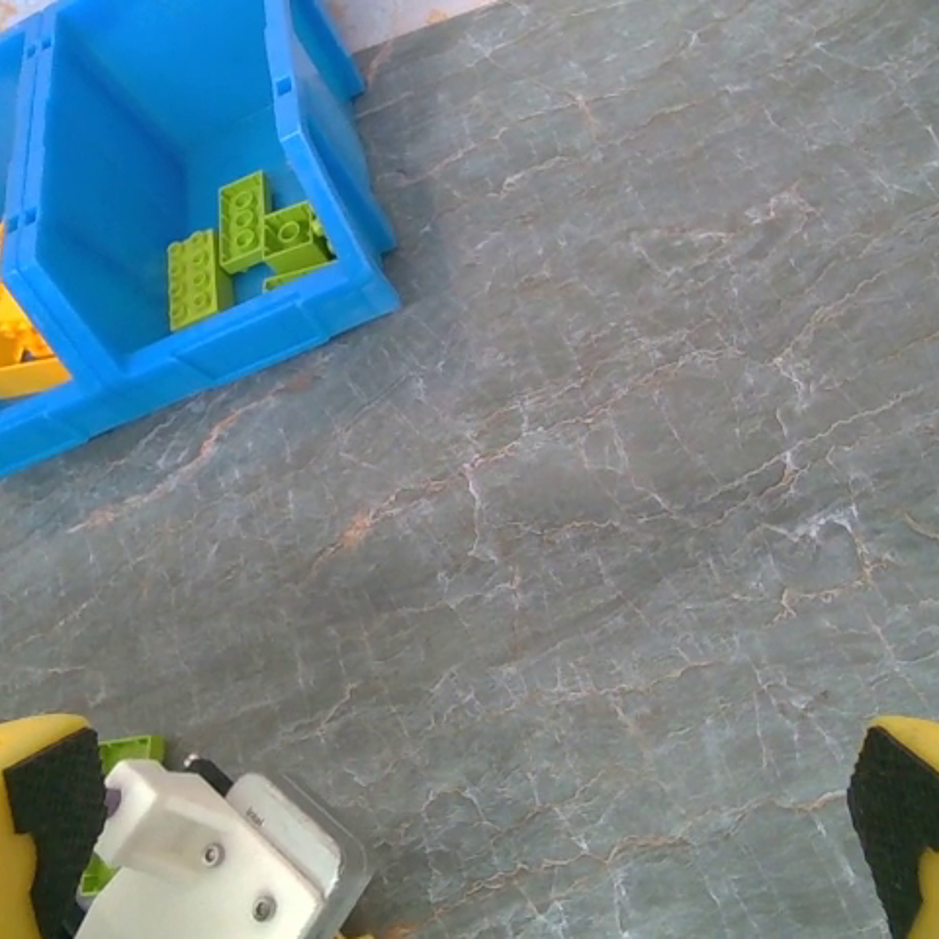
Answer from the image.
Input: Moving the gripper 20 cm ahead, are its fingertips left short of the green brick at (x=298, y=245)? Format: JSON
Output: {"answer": true}
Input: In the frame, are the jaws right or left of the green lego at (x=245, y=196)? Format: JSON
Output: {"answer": "right"}
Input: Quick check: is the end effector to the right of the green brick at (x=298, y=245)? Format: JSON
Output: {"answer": true}
